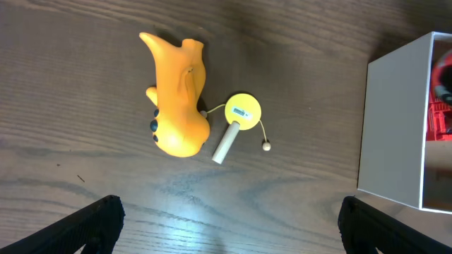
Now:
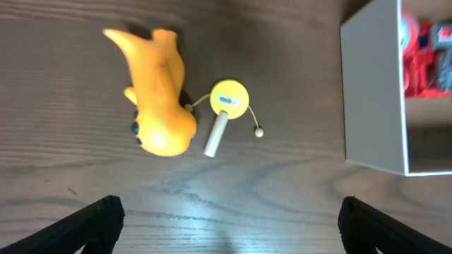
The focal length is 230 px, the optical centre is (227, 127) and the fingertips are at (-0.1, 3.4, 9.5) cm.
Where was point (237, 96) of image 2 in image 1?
[251, 109]
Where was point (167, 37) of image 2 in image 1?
[195, 46]
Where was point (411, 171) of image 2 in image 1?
[424, 207]
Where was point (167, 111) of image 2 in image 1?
[185, 115]
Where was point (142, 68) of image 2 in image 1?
[168, 72]
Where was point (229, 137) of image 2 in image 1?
[237, 147]
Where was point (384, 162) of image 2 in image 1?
[397, 194]
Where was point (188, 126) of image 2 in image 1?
[202, 131]
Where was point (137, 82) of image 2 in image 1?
[161, 84]
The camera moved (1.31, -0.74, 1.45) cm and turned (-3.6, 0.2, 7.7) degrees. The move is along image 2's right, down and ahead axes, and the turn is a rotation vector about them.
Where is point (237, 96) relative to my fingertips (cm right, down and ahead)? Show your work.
Match in image 1: (251, 109)
Lens distortion: small, but the parallax is too slight for a reliable depth
Depth by eye ≈ 29.6 cm
Right of the camera = (x − centre x) × depth ÷ focal length = (237 − 227) × 29.6 ÷ 230 = 1.3 cm
Down from the camera = (y − centre y) × depth ÷ focal length = (96 − 127) × 29.6 ÷ 230 = -4.0 cm
Offset = (right, down, depth) − fingertips = (1.3, -4.0, 29.6) − (-0.1, 3.4, 9.5) = (1.4, -7.4, 20.1) cm
Would closing now pinch that exact spot? no
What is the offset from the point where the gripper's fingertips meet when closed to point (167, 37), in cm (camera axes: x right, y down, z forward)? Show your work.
Match in image 1: (195, 46)
Lens distortion: small
Corrected for the turn = (195, 46) rotated by (3.6, -0.2, -7.7) degrees = (182, 35)
Shift in x = 182 − 167 = 15 px
Pixels from centre = 182 − 227 = -45 px
Depth = (focal length × move right − pixels from centre × move ahead) ÷ shift = (230 × 1.31 − (-45) × 1.45) ÷ 15 = (301.3 − (-65.25)) ÷ 15 = 366.55 ÷ 15 = 24.4 cm
Right of the camera = (x − centre x) × depth ÷ focal length = (167 − 227) × 24.4 ÷ 230 = -6.4 cm
Down from the camera = (y − centre y) × depth ÷ focal length = (37 − 127) × 24.4 ÷ 230 = -9.5 cm
Offset = (right, down, depth) − fingertips = (-6.4, -9.5, 24.4) − (-0.1, 3.4, 9.5) = (-6.3, -12.9, 14.9) cm
Would closing now pinch that exact spot? no
